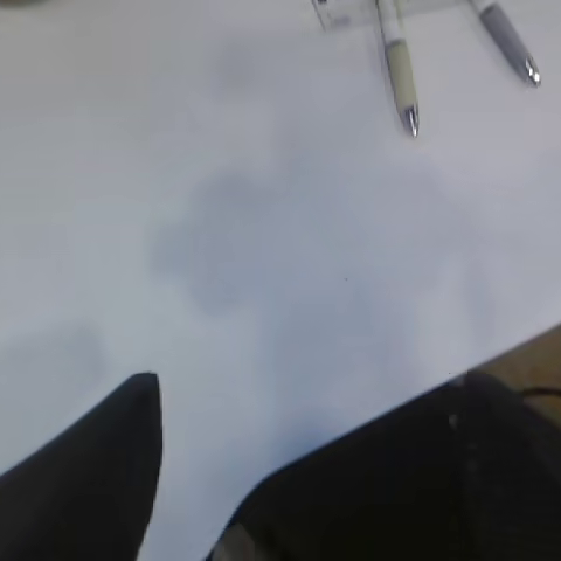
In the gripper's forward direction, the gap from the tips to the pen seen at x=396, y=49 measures 24.1 centimeters.
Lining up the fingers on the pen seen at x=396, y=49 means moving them 5.0 centimeters right and 6.8 centimeters up.
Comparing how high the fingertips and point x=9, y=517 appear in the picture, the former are higher.
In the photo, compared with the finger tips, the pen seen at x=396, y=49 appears higher.
